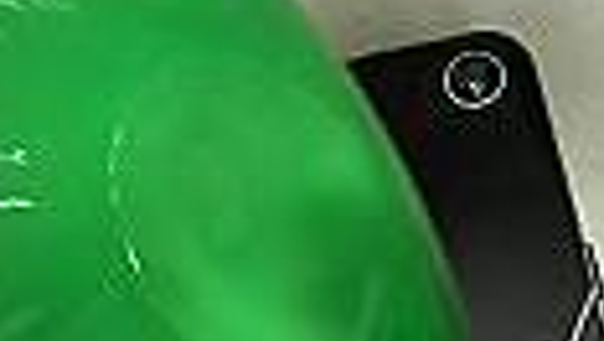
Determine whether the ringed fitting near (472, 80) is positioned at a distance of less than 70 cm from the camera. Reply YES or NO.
YES
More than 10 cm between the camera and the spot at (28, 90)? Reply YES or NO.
YES
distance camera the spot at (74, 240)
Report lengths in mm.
192 mm
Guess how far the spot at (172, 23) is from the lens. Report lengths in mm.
159 mm
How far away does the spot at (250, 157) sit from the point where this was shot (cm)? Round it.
17 cm
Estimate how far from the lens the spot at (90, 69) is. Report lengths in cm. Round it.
18 cm
